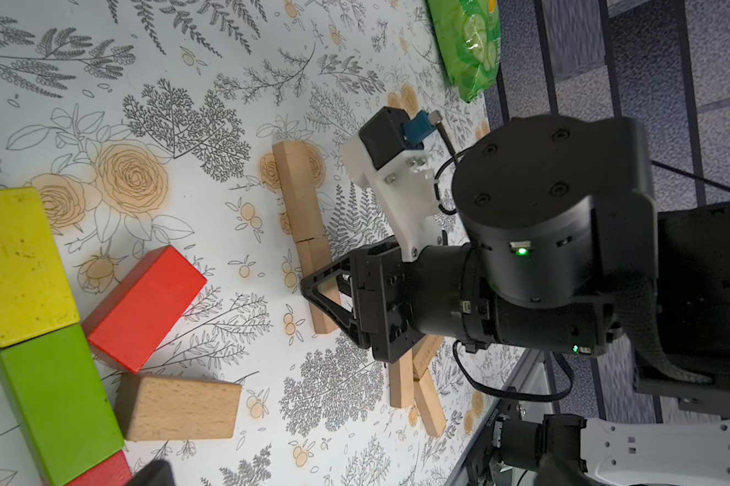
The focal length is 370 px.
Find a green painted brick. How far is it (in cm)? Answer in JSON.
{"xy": [48, 374], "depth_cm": 15.9}
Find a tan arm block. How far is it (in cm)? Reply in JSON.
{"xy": [429, 406], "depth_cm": 41.5}
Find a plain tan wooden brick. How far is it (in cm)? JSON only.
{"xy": [165, 408], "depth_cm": 19.3}
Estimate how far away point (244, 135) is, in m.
0.280
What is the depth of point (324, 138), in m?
0.345
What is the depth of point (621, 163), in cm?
13.6
